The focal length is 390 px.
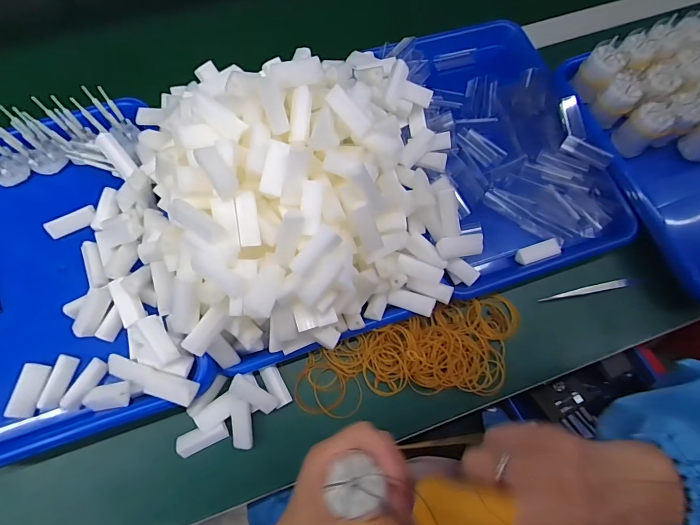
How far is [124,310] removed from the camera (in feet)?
1.173

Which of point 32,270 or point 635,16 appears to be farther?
point 635,16

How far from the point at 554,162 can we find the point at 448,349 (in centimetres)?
26.5

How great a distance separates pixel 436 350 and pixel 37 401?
372 millimetres

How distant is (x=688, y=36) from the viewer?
1.611 ft

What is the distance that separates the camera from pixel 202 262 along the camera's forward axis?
11.82 inches

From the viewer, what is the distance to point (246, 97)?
1.065ft

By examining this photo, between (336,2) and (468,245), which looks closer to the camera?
(468,245)

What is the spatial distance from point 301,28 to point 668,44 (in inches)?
45.80

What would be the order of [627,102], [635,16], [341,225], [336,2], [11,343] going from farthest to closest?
[336,2] → [635,16] → [627,102] → [11,343] → [341,225]

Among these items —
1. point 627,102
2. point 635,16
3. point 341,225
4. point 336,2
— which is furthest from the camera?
point 336,2

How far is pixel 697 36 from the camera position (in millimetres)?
497

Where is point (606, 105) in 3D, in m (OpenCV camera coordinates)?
(0.310, -0.190, 0.470)

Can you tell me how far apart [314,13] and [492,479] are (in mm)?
1474

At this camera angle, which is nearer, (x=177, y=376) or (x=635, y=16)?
(x=177, y=376)

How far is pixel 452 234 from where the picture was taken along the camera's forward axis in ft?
1.266

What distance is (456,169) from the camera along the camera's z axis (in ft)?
1.485

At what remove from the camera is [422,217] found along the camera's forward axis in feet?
1.320

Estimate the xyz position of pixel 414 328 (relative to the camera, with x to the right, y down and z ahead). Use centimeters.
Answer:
(6.7, 6.9, 40.4)

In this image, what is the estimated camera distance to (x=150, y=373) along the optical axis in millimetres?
341

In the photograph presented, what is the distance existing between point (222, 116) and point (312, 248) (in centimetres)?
14.2

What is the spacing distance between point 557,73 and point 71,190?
0.602 meters

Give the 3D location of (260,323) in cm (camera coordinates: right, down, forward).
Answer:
(-8.5, 5.7, 36.7)
